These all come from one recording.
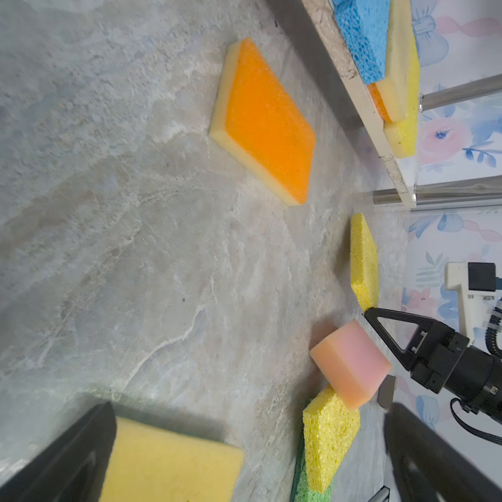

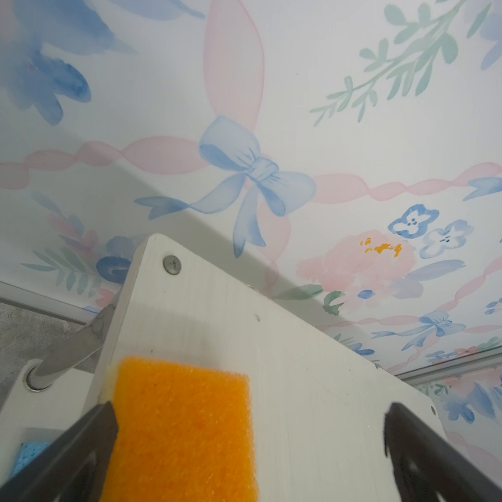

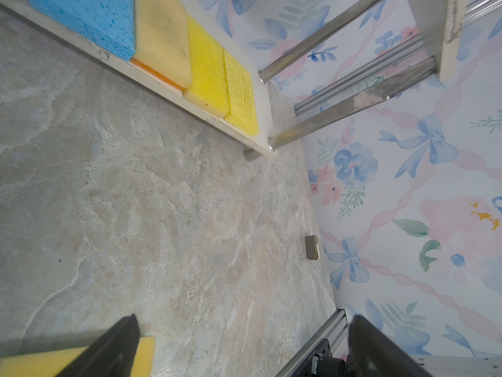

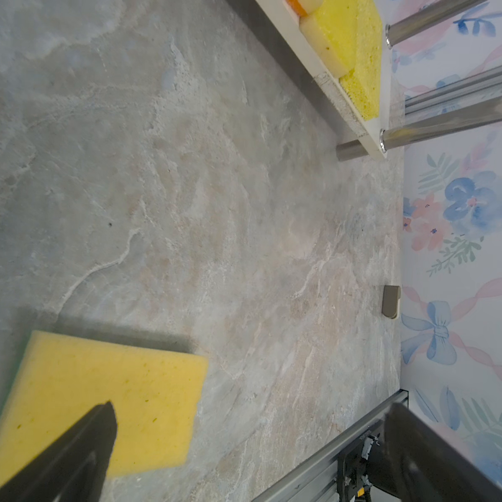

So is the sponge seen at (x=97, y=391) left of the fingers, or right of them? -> Confirmed: left.
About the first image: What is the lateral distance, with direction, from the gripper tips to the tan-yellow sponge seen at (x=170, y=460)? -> Something like 0.041 m left.
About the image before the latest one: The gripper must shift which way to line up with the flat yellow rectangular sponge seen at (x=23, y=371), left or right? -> Hmm, left.
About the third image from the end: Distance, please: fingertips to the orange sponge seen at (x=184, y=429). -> approx 0.041 m
